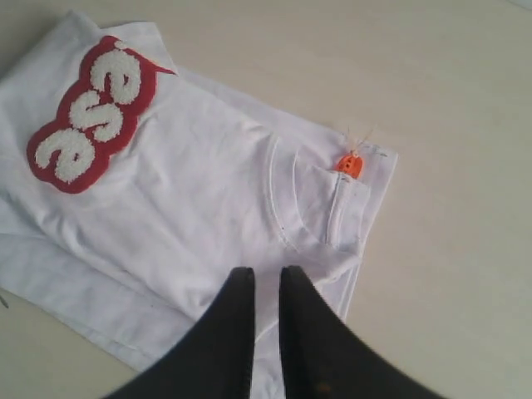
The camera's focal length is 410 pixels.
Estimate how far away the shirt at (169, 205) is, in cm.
33.3
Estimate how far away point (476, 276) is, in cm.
32.4
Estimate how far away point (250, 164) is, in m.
0.323
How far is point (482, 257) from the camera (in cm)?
33.0
